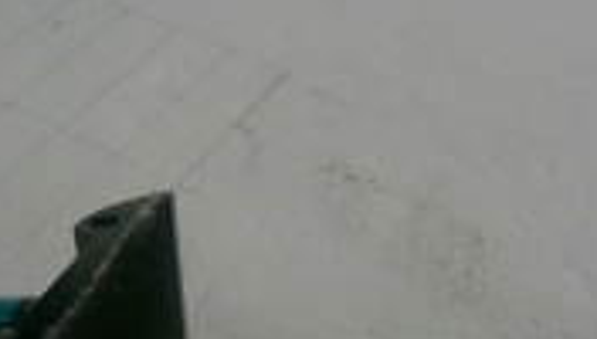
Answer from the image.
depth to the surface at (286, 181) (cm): 18.2
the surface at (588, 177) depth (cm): 17.7
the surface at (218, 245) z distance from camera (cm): 17.0
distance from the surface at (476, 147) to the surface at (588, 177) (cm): 2.9
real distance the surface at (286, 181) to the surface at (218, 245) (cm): 2.4
